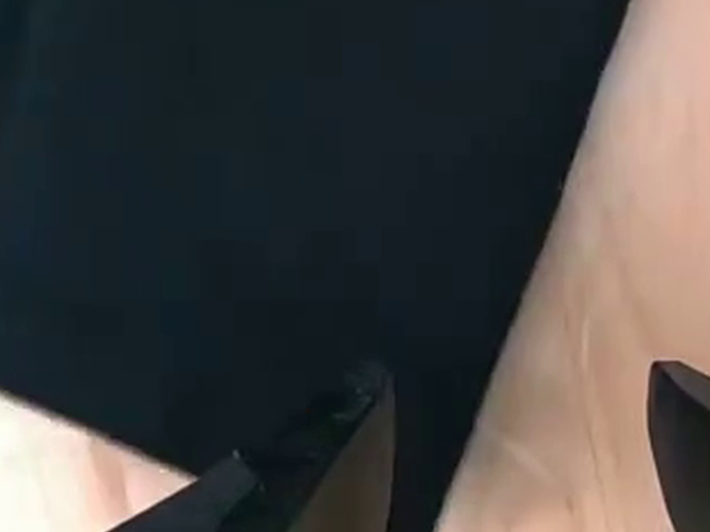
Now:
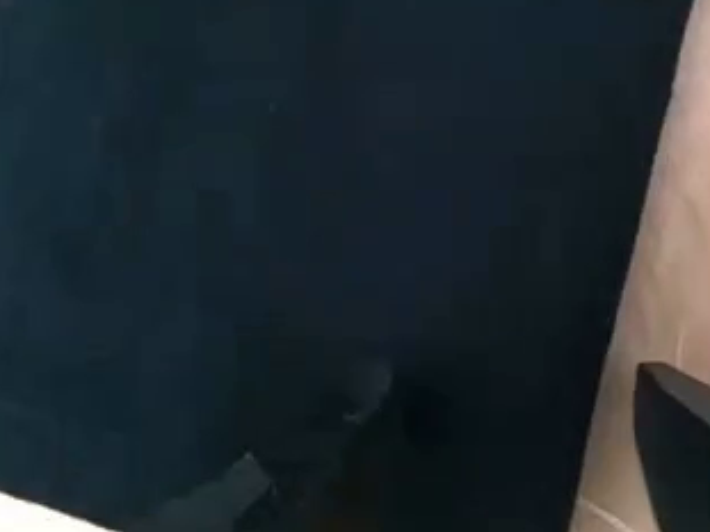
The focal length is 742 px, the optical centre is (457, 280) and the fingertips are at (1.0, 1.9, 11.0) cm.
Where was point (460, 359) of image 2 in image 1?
[410, 311]
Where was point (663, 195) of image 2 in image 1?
[584, 200]
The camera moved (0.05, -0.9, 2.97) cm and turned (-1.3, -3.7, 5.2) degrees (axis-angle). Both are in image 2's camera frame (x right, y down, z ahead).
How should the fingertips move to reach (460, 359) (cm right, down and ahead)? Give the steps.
Match in image 1: (410, 311)
Lens distortion: small
With the camera's turn undone = (410, 311) rotated by (1.3, 3.7, -5.2) degrees = (460, 296)
Shift in y = 296 − 359 = -63 px
Pixels from centre = 296 − 280 = 16 px
Depth = (focal length × move down − pixels from centre × move ahead) ÷ shift = (742 × (-0.9) − 16 × 2.97) ÷ (-63) = (-667.8 − 47.52) ÷ (-63) = -715.32 ÷ (-63) = 11.4 cm
Right of the camera = (x − centre x) × depth ÷ focal length = (460 − 457) × 11.4 ÷ 742 = 0.0 cm
Down from the camera = (y − centre y) × depth ÷ focal length = (359 − 280) × 11.4 ÷ 742 = 1.2 cm
Offset = (right, down, depth) − fingertips = (0.0, 1.2, 11.4) − (1.0, 1.9, 11.0) = (-1.0, -0.7, 0.4) cm
Would the fingertips close on that exact spot? maybe
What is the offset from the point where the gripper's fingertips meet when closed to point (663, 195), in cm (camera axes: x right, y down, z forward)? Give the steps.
Match in image 1: (584, 200)
Lens distortion: small
With the camera's turn undone = (584, 200) rotated by (1.3, 3.7, -5.2) degrees = (626, 168)
Shift in x = 626 − 663 = -37 px
Pixels from centre = 626 − 457 = 169 px
Depth = (focal length × move right − pixels from centre × move ahead) ÷ shift = (742 × 0.05 − 169 × 2.97) ÷ (-37) = (37.1 − 501.93) ÷ (-37) = -464.83 ÷ (-37) = 12.6 cm
Right of the camera = (x − centre x) × depth ÷ focal length = (663 − 457) × 12.6 ÷ 742 = 3.5 cm
Down from the camera = (y − centre y) × depth ÷ focal length = (195 − 280) × 12.6 ÷ 742 = -1.4 cm
Offset = (right, down, depth) − fingertips = (3.5, -1.4, 12.6) − (1.0, 1.9, 11.0) = (2.5, -3.3, 1.6) cm
Would the fingertips close on that exact spot? no
